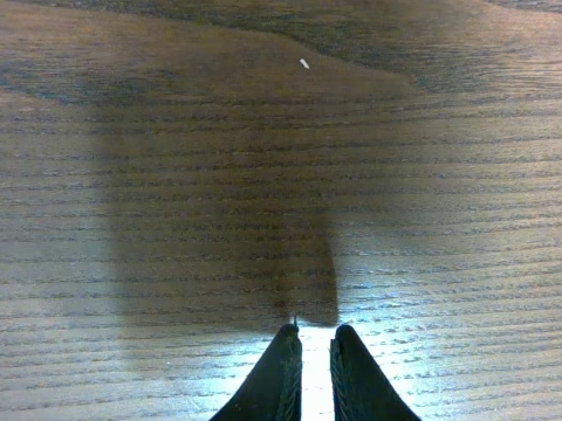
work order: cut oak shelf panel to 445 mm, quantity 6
Q1. Find the distance between the spot at pixel column 482, row 352 and the camera. Give it in centimetres. Number only.
A1. 10.6

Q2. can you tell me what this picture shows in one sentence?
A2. it's a view down onto a dark brown wood-grain surface with nothing much on it, with two black gripper tips poking in at the bottom and a shadow across the wood.

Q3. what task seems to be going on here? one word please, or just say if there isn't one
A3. none

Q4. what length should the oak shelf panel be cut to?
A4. the oak shelf panel should be cut to 445 mm.

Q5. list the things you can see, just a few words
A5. wooden surface, dark gripper tips, tiny white speck

Q6. What depth does the camera see the spot at pixel column 221, row 158 at, in centimetres? Number only.
A6. 9.2

